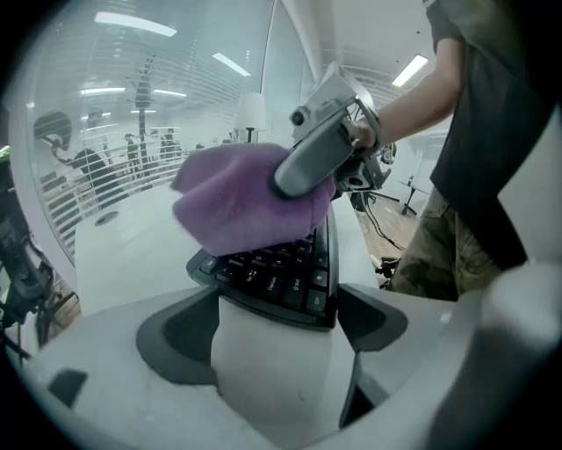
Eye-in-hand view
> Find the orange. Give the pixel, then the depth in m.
I can't see the orange here.
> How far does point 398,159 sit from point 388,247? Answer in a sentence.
The estimated distance from point 398,159 to point 388,247 is 3.128 meters.
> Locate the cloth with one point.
236,206
